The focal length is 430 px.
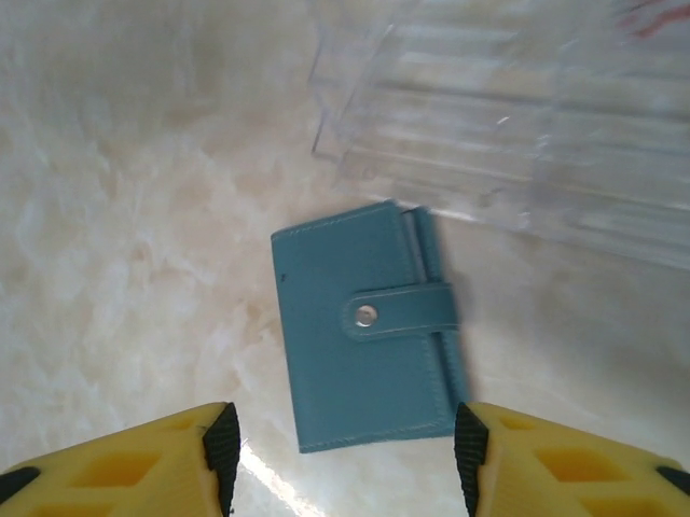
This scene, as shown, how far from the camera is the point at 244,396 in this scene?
0.728 ft

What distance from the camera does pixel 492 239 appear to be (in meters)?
0.194

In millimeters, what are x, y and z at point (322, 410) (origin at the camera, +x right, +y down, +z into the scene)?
(-10, 65, 185)

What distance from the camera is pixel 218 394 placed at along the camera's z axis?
228mm

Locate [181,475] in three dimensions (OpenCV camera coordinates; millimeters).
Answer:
(-25, 33, 65)

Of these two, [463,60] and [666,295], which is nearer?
[666,295]

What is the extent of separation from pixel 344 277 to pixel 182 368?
11.5 cm

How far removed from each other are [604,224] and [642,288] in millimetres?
30

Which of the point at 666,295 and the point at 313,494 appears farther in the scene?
the point at 313,494

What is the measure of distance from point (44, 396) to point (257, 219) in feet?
0.611

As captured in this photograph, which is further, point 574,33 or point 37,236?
point 37,236

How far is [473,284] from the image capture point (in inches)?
7.59

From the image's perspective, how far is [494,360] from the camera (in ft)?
0.601

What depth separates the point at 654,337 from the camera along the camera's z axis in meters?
0.164

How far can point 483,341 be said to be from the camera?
18.6cm

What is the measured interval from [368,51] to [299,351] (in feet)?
0.561

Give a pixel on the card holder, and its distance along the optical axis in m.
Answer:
[368,329], 0.185 m

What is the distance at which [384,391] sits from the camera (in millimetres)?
179

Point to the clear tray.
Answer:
[518,140]
